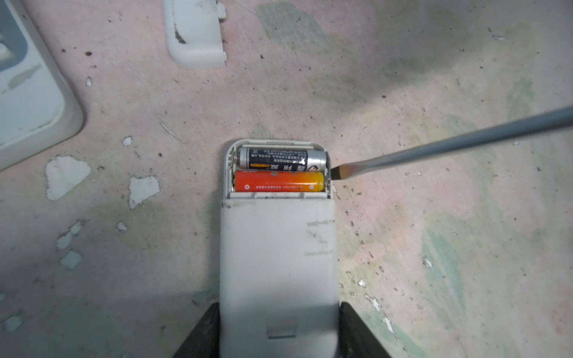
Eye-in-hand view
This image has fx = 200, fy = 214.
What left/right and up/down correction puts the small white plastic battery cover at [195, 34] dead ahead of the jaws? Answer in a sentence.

Lining up the fingers on the small white plastic battery cover at [195, 34] means moving them 0.039 metres left and 0.110 metres up.

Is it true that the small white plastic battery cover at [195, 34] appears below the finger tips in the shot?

No.

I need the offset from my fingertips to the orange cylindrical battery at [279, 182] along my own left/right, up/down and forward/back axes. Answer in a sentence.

The end effector reaches the orange cylindrical battery at [279, 182] with its fingertips after moving 0.001 metres right, 0.051 metres up and 0.024 metres forward.

